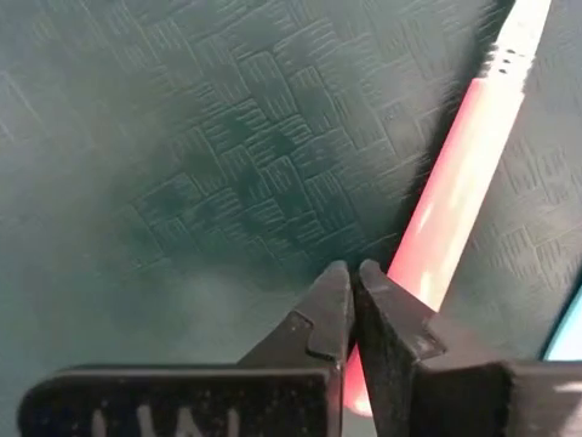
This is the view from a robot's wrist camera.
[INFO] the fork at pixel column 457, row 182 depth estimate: 3.9 inches
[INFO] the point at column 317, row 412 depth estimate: 1.5 inches
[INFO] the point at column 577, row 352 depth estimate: 4.4 inches
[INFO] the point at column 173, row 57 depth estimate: 4.0 inches
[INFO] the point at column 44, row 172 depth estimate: 4.2 inches
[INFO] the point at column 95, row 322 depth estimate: 4.6 inches
